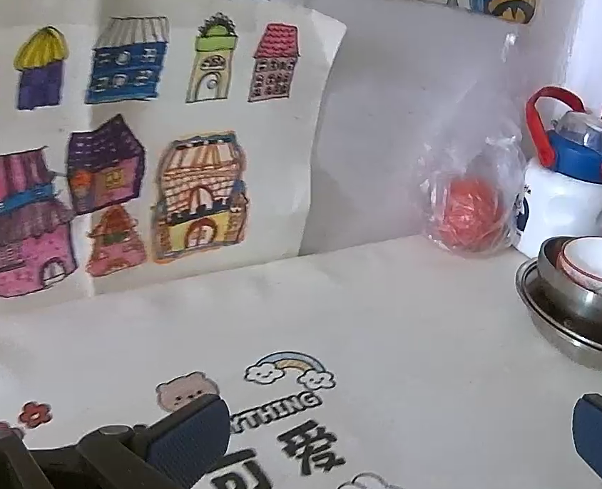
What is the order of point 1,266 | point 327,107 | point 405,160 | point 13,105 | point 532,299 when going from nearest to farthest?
point 13,105 → point 1,266 → point 532,299 → point 327,107 → point 405,160

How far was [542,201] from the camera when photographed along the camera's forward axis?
495 mm

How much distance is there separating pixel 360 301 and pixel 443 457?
0.168m

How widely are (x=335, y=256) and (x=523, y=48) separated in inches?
12.09

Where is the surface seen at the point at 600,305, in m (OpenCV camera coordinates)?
(0.224, 0.045, 0.354)

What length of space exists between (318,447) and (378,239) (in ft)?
0.915

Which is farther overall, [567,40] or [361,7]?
[567,40]

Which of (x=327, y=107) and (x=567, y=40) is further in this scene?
(x=567, y=40)

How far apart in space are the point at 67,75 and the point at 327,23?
19.7cm

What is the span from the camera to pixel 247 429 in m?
0.302

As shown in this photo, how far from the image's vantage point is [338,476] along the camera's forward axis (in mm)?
275

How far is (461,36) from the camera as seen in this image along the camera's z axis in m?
0.476

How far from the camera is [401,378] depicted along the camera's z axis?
353 millimetres

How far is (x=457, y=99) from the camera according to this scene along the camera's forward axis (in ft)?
1.668

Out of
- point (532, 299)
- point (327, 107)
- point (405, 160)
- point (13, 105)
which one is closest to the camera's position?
point (13, 105)

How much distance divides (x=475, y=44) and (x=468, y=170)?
0.130m

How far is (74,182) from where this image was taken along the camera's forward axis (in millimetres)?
360

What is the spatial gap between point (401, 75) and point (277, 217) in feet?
0.561

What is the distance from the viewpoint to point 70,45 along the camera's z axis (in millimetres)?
317

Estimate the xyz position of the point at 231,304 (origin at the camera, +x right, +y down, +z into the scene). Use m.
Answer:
(-0.055, 0.046, 0.414)

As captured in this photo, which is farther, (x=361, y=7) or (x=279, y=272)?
(x=279, y=272)

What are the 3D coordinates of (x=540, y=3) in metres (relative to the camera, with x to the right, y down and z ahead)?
(0.250, -0.270, 0.501)

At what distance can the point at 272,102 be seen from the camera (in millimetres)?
419
